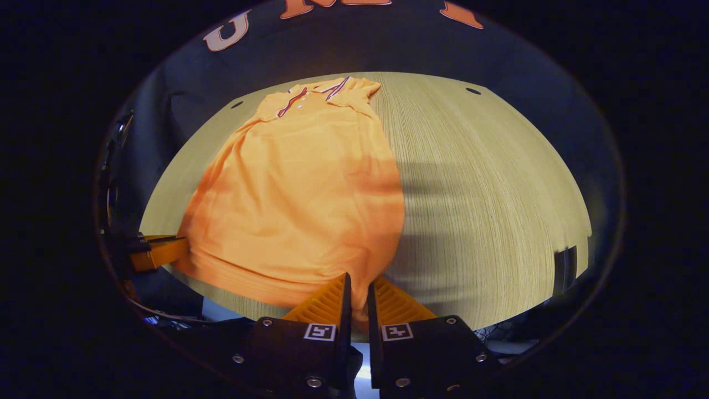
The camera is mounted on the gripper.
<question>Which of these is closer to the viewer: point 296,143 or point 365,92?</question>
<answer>Comparing how far point 296,143 and point 365,92 are from the camera, the nearer is point 296,143.</answer>
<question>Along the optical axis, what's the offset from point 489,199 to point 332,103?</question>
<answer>Along the optical axis, point 332,103 is offset behind point 489,199 by 11.4 centimetres.</answer>
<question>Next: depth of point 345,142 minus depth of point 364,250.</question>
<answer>Relative to point 364,250, point 345,142 is further back by 7.0 centimetres.</answer>
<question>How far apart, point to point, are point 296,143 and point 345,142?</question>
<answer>The segment joining point 296,143 and point 345,142 has a length of 7.0 centimetres.</answer>
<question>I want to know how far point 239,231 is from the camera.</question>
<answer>The camera is separated from point 239,231 by 16.0 centimetres.</answer>
